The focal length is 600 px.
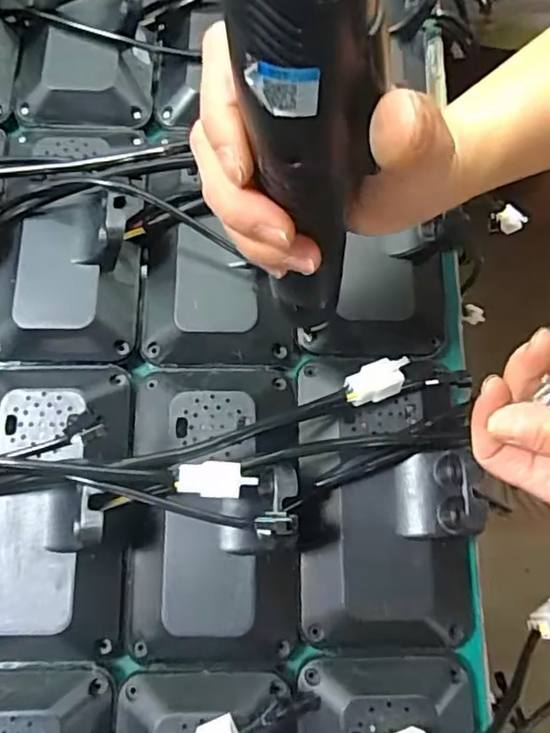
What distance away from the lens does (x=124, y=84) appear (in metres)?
0.40

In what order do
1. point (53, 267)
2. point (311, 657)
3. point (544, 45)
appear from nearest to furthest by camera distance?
point (544, 45) < point (311, 657) < point (53, 267)

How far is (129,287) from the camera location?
36.7 cm

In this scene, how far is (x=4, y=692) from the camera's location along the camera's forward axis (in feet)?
0.99

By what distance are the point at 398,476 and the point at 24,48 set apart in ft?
1.24

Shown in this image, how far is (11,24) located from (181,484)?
346mm

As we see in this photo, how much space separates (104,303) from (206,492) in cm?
14.0

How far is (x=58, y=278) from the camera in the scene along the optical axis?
35.5cm

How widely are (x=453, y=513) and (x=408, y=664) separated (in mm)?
84

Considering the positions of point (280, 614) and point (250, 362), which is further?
point (250, 362)

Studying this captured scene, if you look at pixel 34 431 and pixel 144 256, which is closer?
pixel 34 431

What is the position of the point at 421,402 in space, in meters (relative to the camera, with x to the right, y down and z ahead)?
(0.082, 0.020, 0.338)

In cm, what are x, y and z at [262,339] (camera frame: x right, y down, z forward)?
(-0.8, -1.6, 35.2)

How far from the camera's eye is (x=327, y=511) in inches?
12.86

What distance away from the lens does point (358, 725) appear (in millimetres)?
295

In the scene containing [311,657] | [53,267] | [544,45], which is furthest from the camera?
[53,267]

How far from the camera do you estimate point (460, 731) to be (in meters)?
0.30

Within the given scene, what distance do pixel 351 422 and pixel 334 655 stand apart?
123mm

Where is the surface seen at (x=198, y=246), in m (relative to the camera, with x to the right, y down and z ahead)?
(-0.046, -0.071, 0.355)

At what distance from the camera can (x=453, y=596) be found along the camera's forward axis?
329 millimetres

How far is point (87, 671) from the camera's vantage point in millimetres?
312

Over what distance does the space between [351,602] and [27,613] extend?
0.17m
